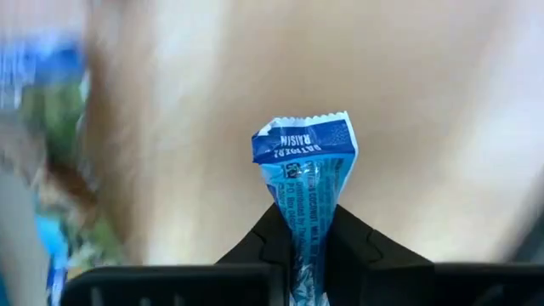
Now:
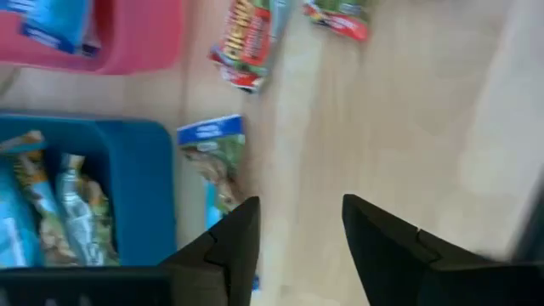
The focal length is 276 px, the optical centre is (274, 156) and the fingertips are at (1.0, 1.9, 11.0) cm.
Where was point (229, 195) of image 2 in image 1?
[62, 197]
